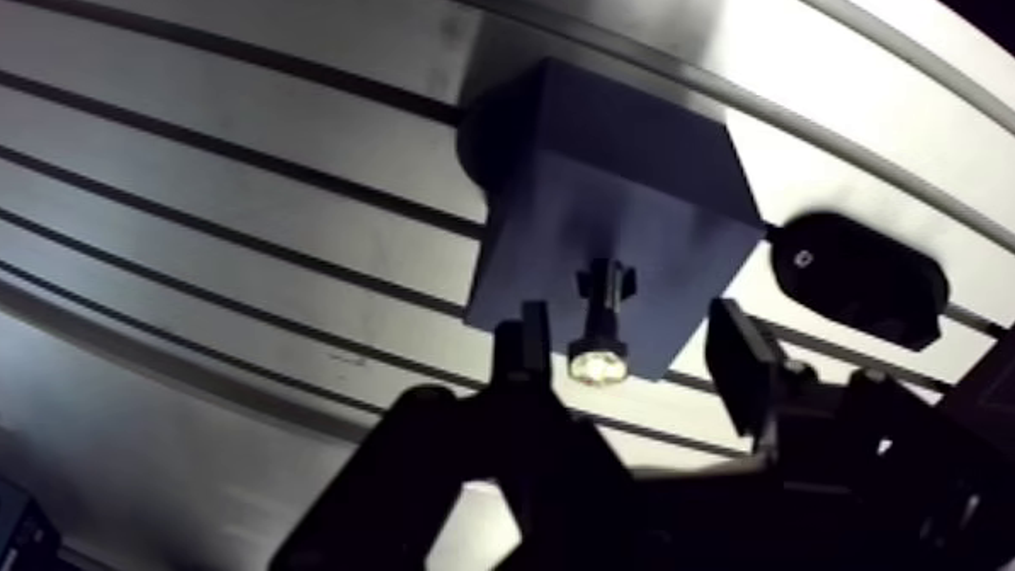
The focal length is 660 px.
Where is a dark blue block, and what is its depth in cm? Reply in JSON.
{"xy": [607, 172], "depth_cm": 18.1}
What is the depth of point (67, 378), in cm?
38.0
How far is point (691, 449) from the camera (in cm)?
37.2
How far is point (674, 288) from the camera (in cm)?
20.3
